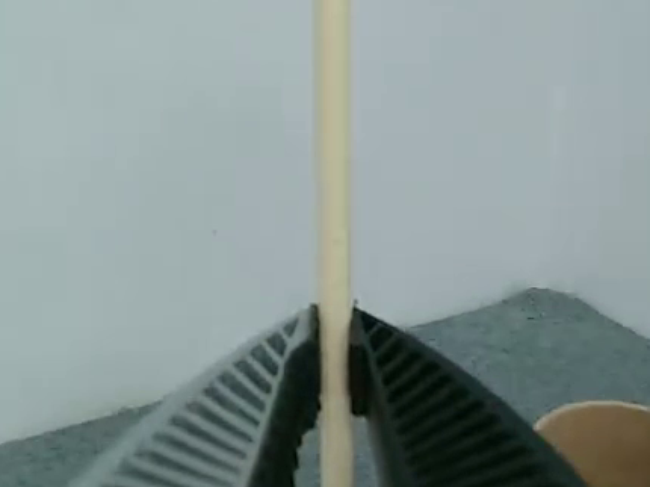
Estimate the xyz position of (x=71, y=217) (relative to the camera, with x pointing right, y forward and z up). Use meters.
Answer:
(-0.173, 0.483, 0.019)

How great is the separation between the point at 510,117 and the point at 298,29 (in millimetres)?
275

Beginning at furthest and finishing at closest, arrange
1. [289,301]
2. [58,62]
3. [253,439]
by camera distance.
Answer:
[289,301], [58,62], [253,439]

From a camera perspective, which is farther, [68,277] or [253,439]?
[68,277]

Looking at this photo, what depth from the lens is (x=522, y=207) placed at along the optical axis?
0.75 m

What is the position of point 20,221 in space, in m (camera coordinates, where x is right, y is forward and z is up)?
(-0.200, 0.466, 0.015)

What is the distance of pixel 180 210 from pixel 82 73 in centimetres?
12.5

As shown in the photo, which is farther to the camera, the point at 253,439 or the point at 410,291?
the point at 410,291

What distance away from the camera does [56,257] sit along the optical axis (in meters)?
0.49

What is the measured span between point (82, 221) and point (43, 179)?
4.1cm

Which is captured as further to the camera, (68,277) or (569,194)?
(569,194)

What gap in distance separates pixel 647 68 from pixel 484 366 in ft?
1.10

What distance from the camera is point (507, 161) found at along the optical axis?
71.2 centimetres

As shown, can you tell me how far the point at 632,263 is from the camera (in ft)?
2.25

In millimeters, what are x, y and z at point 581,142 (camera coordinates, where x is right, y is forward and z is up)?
(269, 704, 105)

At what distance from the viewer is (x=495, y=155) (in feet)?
2.29

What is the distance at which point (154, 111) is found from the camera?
1.583ft

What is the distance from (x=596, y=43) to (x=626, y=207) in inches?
6.69

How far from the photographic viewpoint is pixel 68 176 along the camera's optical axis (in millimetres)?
470

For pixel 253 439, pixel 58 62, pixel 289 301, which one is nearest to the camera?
pixel 253 439

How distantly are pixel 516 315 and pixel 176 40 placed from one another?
0.38m

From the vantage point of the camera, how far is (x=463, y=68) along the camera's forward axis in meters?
0.62

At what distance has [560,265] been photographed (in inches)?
29.59
